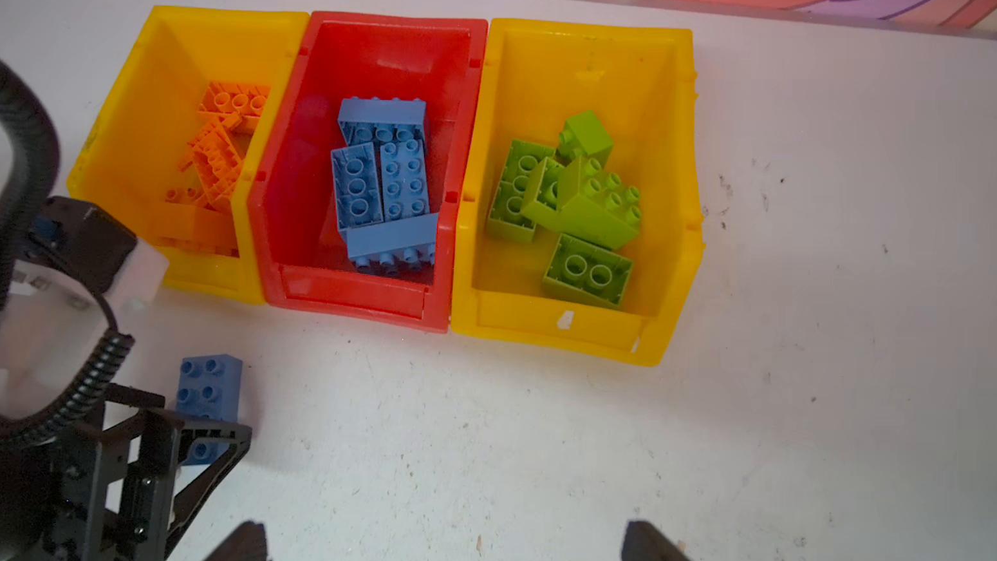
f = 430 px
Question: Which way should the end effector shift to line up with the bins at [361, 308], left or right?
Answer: left

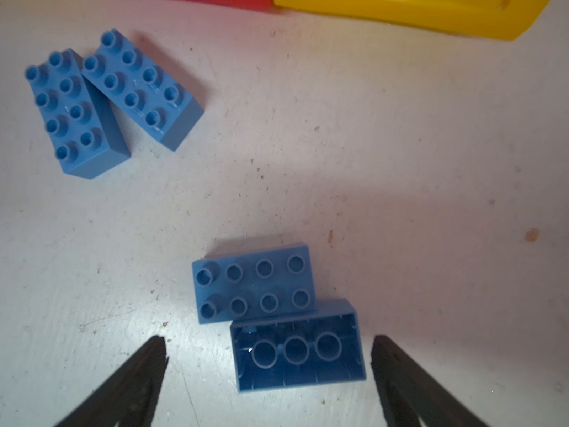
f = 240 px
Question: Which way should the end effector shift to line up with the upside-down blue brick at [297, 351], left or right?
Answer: right

